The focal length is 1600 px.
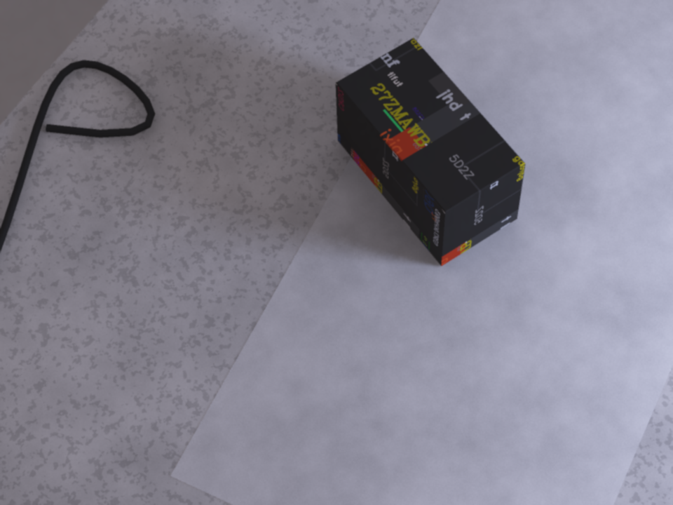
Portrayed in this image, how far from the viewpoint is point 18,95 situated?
91.34 inches

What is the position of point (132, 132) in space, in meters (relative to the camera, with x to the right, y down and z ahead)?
(-0.148, -0.087, 1.164)

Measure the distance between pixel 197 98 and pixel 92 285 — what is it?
0.169 metres

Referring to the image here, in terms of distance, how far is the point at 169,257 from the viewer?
111.9cm

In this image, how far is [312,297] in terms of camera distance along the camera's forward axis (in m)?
1.101

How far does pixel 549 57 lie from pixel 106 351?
395 millimetres

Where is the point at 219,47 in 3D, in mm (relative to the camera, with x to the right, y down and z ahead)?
(-88, -154, 1205)

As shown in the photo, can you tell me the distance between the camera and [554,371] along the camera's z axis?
1.070 metres

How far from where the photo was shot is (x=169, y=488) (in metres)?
1.036

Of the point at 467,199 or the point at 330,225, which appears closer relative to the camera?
the point at 467,199

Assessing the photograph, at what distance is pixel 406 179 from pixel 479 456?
7.52 inches

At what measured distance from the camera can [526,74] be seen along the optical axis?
1.187m

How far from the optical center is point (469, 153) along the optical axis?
1.066 m

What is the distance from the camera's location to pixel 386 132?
42.35 inches

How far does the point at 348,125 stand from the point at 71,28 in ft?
4.393

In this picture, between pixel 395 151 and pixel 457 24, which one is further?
pixel 457 24
